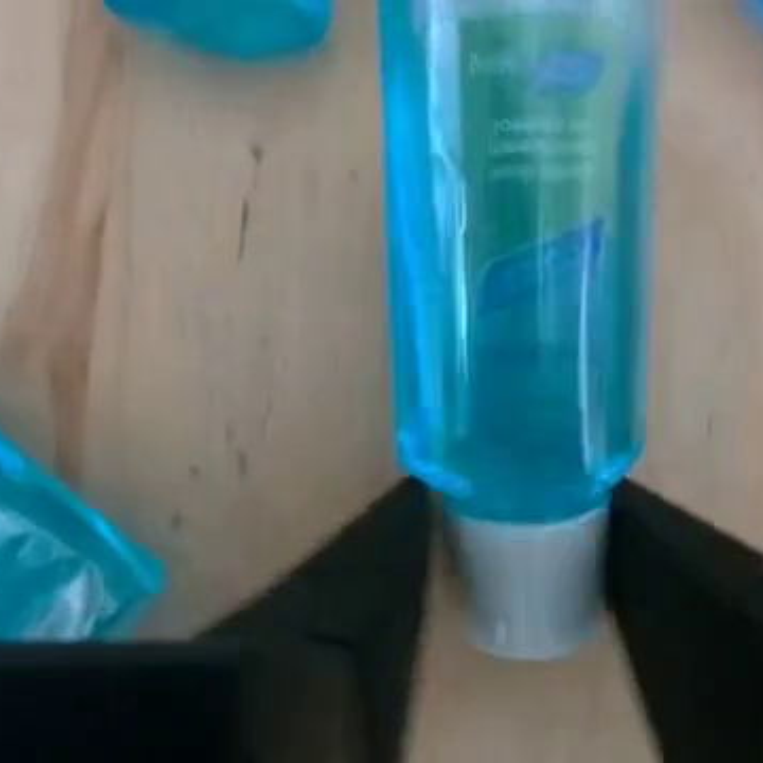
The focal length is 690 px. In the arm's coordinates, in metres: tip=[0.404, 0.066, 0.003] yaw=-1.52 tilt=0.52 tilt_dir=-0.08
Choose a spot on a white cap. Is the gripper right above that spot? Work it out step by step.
White cap: at (530, 562)
Spot straight below the gripper: (513, 501)
Offset right in the picture ≈ 0.000 m
Offset up in the picture ≈ -0.008 m
Picture right, in the arm's axes = (cos(yaw), sin(yaw)) = (cos(-1.52), sin(-1.52)) = (0.051, -0.999)
Picture up, in the arm's axes = (-sin(yaw), cos(yaw)) = (0.999, 0.051)
Move = offset right × picture right + offset up × picture up = 0.000 × (0.051, -0.999) + (-0.008) × (0.999, 0.051) = (-0.008, 0.000) m
New position = tip + move = (0.404, 0.066) + (-0.008, 0.000) = (0.396, 0.066) m
Length of the move = √((-0.008)² + 0.000²) = 0.008 m
Lined up (within 0.02 m)? 0.008 < 0.02, so yes
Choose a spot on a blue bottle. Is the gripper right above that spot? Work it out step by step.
Blue bottle: at (516, 75)
Spot straight below the gripper: (513, 501)
Offset right in the picture ≈ -0.005 m
Offset up in the picture ≈ 0.050 m
Picture right, in the arm's axes = (cos(yaw), sin(yaw)) = (cos(-1.52), sin(-1.52)) = (0.051, -0.999)
Picture up, in the arm's axes = (-sin(yaw), cos(yaw)) = (0.999, 0.051)
Move = offset right × picture right + offset up × picture up = -0.005 × (0.051, -0.999) + 0.050 × (0.999, 0.051) = (0.050, 0.008) m
New position = tip + move = (0.404, 0.066) + (0.050, 0.008) = (0.454, 0.074) m
Length of the move = √(0.050² + 0.008²) = 0.051 m
Lined up (within 0.02 m)? 0.051 ≥ 0.02, so no
